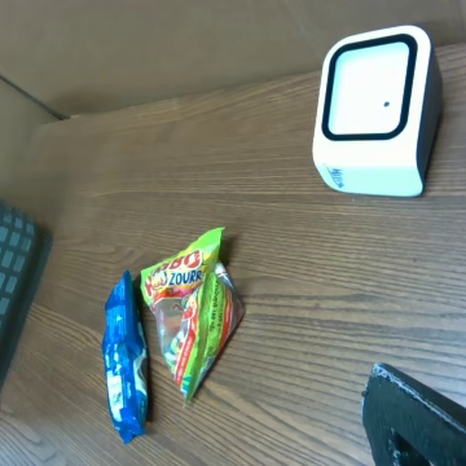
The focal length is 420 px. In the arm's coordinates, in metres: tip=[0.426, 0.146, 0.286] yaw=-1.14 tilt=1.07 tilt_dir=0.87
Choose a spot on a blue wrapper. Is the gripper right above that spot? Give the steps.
Blue wrapper: pixel (123, 342)
Spot straight below the gripper: (432, 433)
Gap right in the image: about -0.291 m
Gap up in the image: about 0.101 m
Image right, in the arm's axes = (cos(yaw), sin(yaw)) = (cos(-1.14), sin(-1.14)) = (0.418, -0.909)
Image up, in the arm's axes = (-sin(yaw), cos(yaw)) = (0.909, 0.418)
Move = gap right * image right + gap up * image up = -0.291 * (0.418, -0.909) + 0.101 * (0.909, 0.418) = (-0.030, 0.307) m
Target = tip + move = (0.426, 0.146) + (-0.030, 0.307) = (0.396, 0.453) m
Length of the move = sqrt((-0.030)^2 + 0.307^2) = 0.308 m
Lined up (within 0.02 m)? 0.308 >= 0.02, so no
